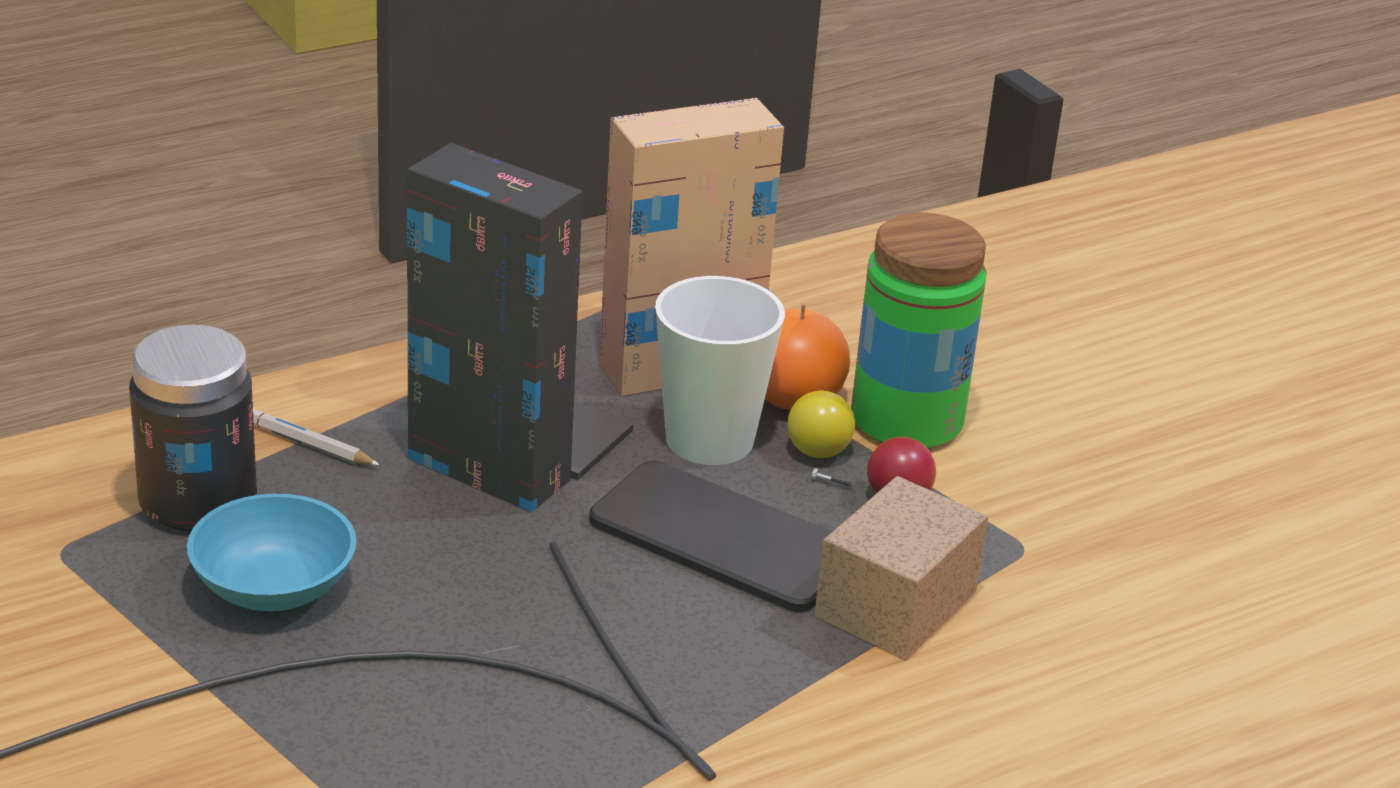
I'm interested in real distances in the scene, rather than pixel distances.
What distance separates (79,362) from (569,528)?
137.5 cm

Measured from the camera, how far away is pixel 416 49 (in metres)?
2.670

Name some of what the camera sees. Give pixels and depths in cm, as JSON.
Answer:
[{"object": "cup", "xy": [715, 372], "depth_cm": 137.3}]

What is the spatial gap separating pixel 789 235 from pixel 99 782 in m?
1.840

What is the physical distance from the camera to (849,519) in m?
1.292

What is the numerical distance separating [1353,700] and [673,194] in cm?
47.4

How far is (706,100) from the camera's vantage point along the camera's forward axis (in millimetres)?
2922

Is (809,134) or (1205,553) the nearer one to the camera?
(1205,553)

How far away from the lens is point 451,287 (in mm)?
1321

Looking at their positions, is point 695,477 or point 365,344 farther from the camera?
point 365,344

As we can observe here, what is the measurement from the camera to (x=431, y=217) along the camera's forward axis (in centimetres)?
130.5

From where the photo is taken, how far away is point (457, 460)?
1.382m

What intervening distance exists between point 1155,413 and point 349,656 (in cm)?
53.9

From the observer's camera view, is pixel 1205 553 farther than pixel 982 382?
No

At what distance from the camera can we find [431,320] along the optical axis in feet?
4.400

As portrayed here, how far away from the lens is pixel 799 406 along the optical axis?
1.416 meters

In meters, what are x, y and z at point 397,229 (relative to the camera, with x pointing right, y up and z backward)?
(-0.348, 0.189, -2.782)

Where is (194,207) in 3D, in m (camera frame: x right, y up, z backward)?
(-0.604, 0.223, -2.886)
